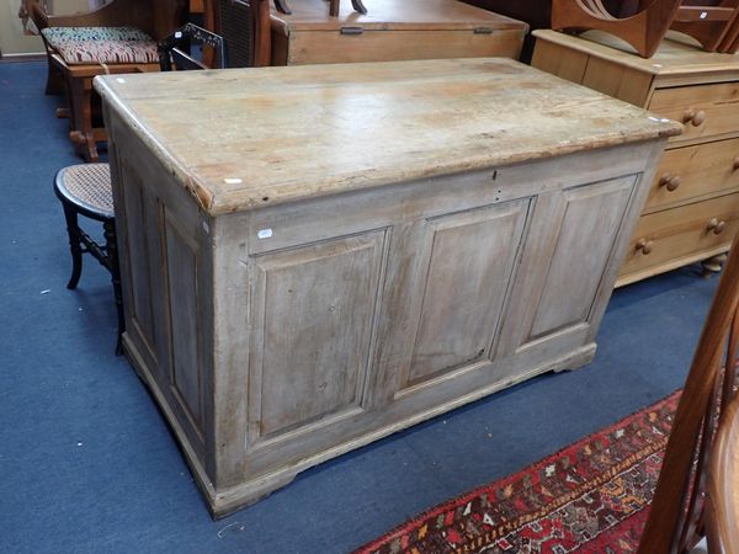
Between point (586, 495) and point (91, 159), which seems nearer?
point (586, 495)

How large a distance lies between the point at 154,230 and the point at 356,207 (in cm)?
49

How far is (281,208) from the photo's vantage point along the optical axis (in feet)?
3.72

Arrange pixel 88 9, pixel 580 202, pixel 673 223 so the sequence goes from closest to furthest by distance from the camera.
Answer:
pixel 580 202, pixel 673 223, pixel 88 9

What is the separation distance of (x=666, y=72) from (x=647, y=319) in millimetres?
995

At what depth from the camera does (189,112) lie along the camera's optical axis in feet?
4.36

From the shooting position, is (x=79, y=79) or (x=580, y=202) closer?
(x=580, y=202)

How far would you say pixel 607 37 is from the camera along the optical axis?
6.83 ft

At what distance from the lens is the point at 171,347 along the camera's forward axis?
59.2 inches

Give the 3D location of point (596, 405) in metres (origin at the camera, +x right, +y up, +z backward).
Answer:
(0.71, -0.40, -1.96)

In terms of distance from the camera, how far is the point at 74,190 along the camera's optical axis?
1.83m

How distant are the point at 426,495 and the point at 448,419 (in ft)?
0.96

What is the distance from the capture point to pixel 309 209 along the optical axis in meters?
1.17

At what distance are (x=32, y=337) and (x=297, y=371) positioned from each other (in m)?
1.01

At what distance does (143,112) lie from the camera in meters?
1.29

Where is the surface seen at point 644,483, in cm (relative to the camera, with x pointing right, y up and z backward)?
(75, -56, -171)

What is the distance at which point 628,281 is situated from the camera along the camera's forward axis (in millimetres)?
2303

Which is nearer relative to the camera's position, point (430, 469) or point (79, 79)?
point (430, 469)

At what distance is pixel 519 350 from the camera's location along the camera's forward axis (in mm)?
1853

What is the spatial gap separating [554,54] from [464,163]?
1.00 m

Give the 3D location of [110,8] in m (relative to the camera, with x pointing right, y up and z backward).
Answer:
(-1.39, 1.45, -3.37)

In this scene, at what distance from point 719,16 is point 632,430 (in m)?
1.34

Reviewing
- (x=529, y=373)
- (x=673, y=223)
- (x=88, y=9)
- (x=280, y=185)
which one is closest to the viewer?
(x=280, y=185)
